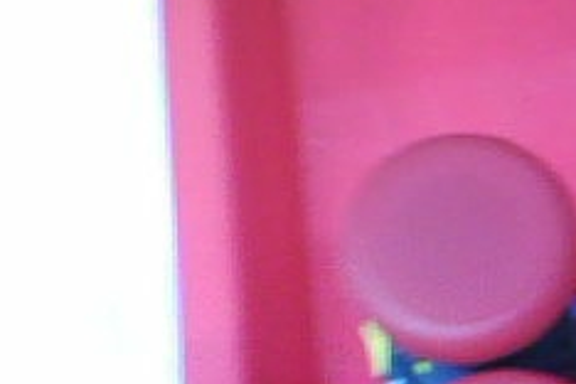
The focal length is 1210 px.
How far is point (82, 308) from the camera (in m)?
0.28
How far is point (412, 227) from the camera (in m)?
0.19
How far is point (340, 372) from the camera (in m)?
0.26
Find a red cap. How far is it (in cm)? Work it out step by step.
Location: (461, 242)
Endpoints: (462, 136), (462, 363)
Size in the image = 363 - 136 = 227 px
Actual size ~ 3.6 cm
Depth = focal length * actual size / size in the image = 1210 * 3.6 / 227 = 19.2 cm
